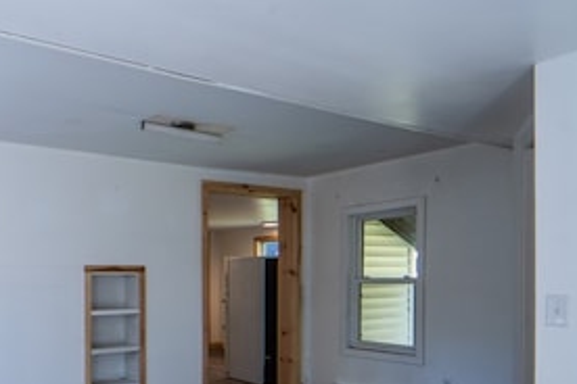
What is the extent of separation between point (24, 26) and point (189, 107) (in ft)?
4.81

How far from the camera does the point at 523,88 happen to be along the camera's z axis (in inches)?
127

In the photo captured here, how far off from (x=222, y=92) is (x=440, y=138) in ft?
7.13

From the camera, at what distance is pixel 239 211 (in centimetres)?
866

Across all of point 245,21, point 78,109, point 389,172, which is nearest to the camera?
point 245,21

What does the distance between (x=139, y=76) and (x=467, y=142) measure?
117 inches

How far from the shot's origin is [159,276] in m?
4.86

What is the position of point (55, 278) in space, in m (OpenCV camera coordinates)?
(-1.92, 0.70, 4.08)

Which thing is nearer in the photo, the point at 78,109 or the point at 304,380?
the point at 78,109

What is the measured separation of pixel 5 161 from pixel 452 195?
382cm

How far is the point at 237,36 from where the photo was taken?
2286 mm

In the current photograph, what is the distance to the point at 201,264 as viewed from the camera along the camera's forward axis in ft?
17.0

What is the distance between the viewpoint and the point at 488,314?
4.90 metres

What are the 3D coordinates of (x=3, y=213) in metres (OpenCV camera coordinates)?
(-2.23, 0.14, 3.83)

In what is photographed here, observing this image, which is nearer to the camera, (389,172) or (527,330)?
(527,330)

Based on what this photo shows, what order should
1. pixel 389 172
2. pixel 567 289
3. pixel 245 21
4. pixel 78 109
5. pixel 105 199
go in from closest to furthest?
pixel 245 21 → pixel 567 289 → pixel 78 109 → pixel 105 199 → pixel 389 172

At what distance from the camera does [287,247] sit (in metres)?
6.12

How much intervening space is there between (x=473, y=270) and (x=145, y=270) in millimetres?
2817

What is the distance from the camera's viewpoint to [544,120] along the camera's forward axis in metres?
2.74

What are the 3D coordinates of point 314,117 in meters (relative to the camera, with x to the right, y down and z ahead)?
(0.12, -0.47, 3.85)

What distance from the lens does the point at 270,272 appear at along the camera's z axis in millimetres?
6736

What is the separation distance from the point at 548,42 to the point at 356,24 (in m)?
0.83

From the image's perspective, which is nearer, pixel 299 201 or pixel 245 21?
pixel 245 21
